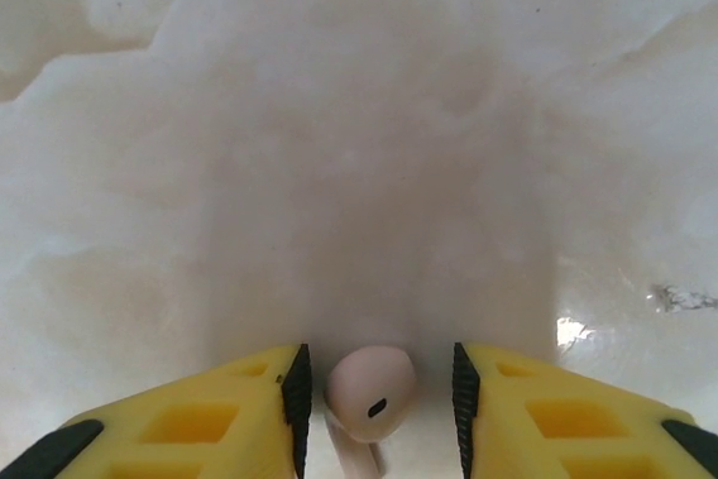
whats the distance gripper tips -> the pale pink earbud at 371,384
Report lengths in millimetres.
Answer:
7
